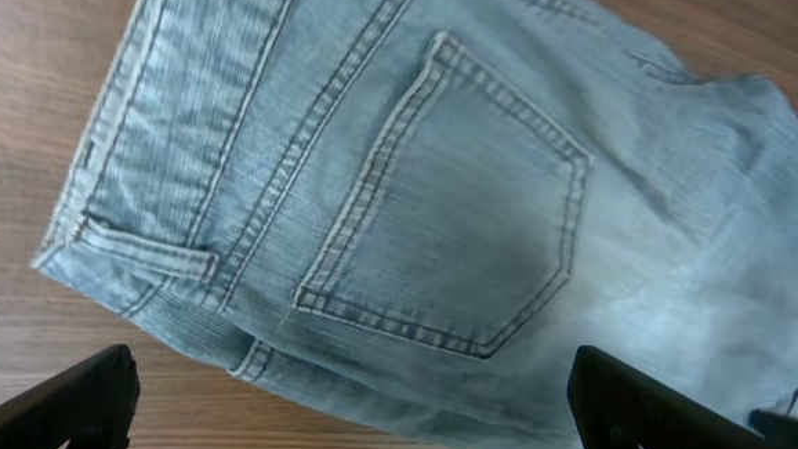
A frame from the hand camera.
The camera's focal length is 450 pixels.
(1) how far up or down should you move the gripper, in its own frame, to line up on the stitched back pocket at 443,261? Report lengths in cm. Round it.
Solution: down by 4 cm
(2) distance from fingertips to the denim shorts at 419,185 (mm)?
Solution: 121 mm
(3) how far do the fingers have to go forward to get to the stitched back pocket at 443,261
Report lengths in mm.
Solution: 111 mm
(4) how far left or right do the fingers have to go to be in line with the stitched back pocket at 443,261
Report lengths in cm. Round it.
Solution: right by 4 cm
